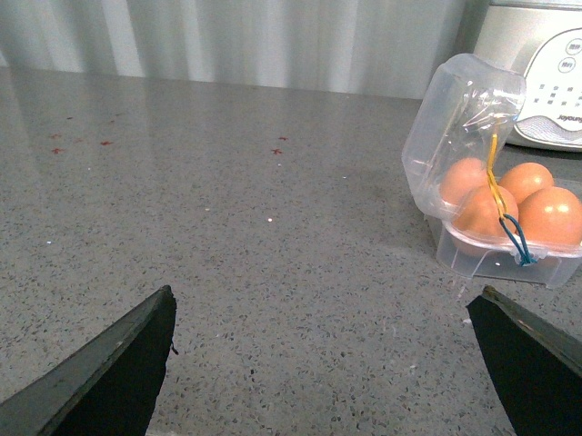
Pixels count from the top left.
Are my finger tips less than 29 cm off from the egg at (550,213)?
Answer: yes
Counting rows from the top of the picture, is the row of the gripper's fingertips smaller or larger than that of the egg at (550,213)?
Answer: larger
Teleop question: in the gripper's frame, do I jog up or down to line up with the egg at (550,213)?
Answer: down
